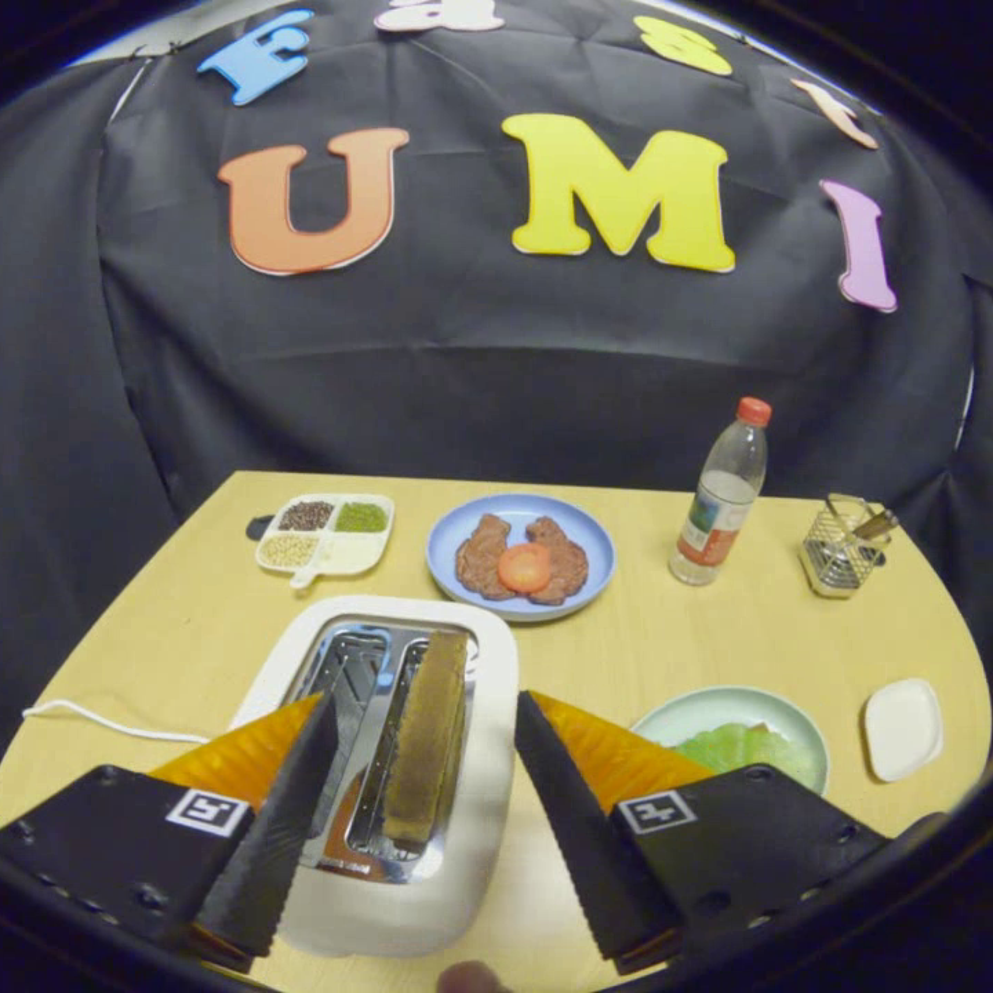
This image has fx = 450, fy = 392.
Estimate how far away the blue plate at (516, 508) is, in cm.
51.3
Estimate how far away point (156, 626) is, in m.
0.421
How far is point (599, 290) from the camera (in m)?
0.581
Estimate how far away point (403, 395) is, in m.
0.719
